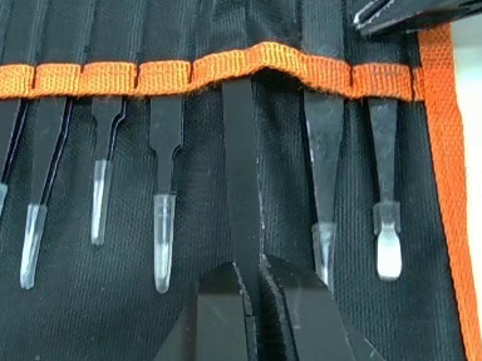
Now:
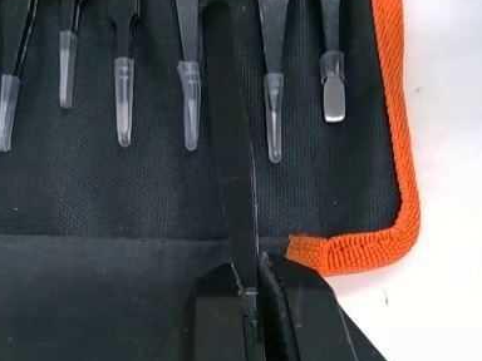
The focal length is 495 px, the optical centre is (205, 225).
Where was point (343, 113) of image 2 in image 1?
[399, 271]
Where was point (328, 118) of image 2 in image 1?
[382, 275]
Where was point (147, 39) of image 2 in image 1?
[188, 173]
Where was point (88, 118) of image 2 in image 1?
[121, 258]
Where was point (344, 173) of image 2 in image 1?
[401, 340]
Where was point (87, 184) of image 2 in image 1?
[118, 336]
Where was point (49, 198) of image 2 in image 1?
[75, 349]
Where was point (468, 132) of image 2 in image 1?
out of view
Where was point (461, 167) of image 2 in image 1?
out of view
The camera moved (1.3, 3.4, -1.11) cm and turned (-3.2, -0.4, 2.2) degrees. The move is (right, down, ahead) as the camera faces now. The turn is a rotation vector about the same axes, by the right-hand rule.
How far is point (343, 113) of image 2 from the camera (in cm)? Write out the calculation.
Match in image 1: (399, 271)
Lens distortion: small
Without the rotation = (399, 271) rotated by (3.2, 0.4, -2.2) degrees = (403, 236)
Parallax in y = 236 - 113 = 123 px
Pixels from centre = 236 - 225 = 11 px
Depth = (focal length * move down - pixels from centre * move ahead) / parallax = (495 * 3.4 - 11 * (-1.11)) / 123 = (1683 - (-12.21)) / 123 = 1695.21 / 123 = 13.8 cm
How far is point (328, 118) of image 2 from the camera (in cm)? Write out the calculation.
Match in image 1: (382, 275)
Lens distortion: small
Without the rotation = (382, 275) rotated by (3.2, 0.4, -2.2) degrees = (387, 240)
Parallax in y = 240 - 118 = 122 px
Pixels from centre = 240 - 225 = 15 px
Depth = (focal length * move down - pixels from centre * move ahead) / parallax = (495 * 3.4 - 15 * (-1.11)) / 122 = (1683 - (-16.65)) / 122 = 1699.65 / 122 = 13.9 cm
